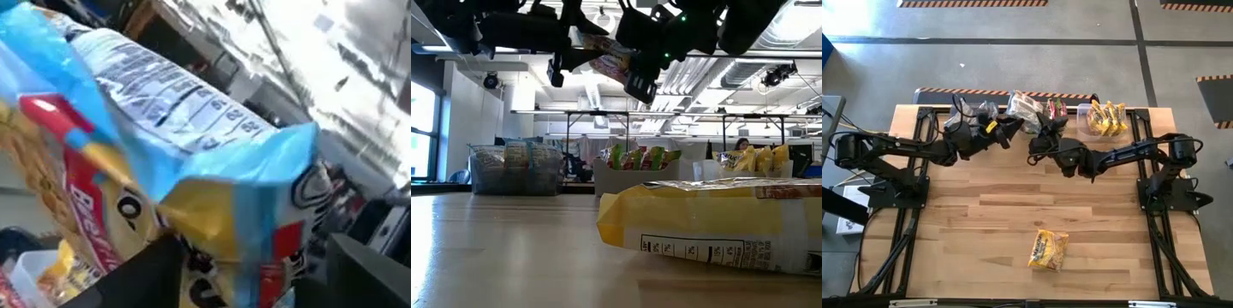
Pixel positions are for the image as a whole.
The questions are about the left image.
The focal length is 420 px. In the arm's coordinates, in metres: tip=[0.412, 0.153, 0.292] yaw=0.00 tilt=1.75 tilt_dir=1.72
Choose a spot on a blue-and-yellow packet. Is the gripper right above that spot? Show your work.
Blue-and-yellow packet: pixel (130, 141)
Going straight down, the gripper lands at: (241, 277)
Gap right in the image: about -0.044 m
Gap up in the image: about -0.006 m (measured in the arm's xy plane; from this camera angle, the point appears above the landing spot)
Image right, in the arm's axes = (cos(yaw), sin(yaw)) = (cos(0.00), sin(0.00)) = (1.000, 0.000)
Image up, in the arm's axes = (-sin(yaw), cos(yaw)) = (0.000, 1.000)
Move = gap right * image right + gap up * image up = -0.044 * (1.000, 0.000) + (-0.006) * (0.000, 1.000) = (-0.044, -0.006) m
New position = tip + move = (0.412, 0.153) + (-0.044, -0.006) = (0.368, 0.147) m
Length of the move = sqrt((-0.044)^2 + (-0.006)^2) = 0.044 m
Lined up (within 0.02 m)? 0.044 >= 0.02, so no
